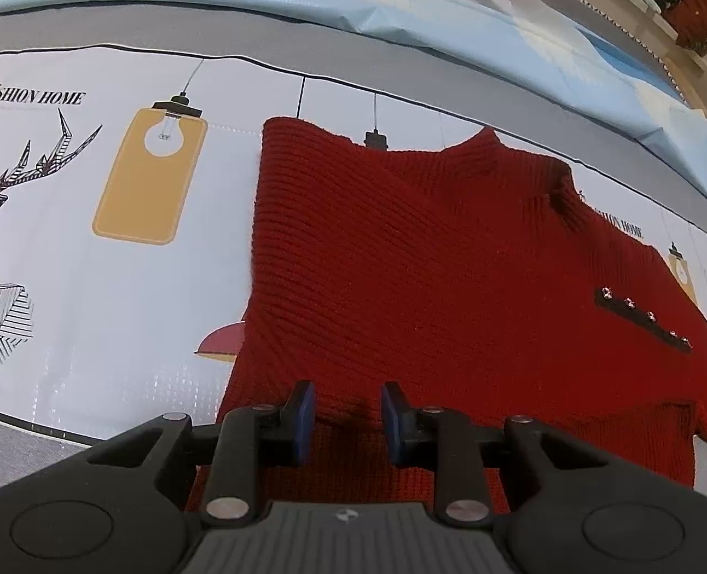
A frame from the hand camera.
The point at column 598, row 478: more than 10 cm from the lens or not?
no

At what distance from the camera does the point at column 535, row 261 appear in centimeters?
approximately 30.2 cm

Is the point at column 57, row 347 nearer than 40 cm to the camera or not?
yes

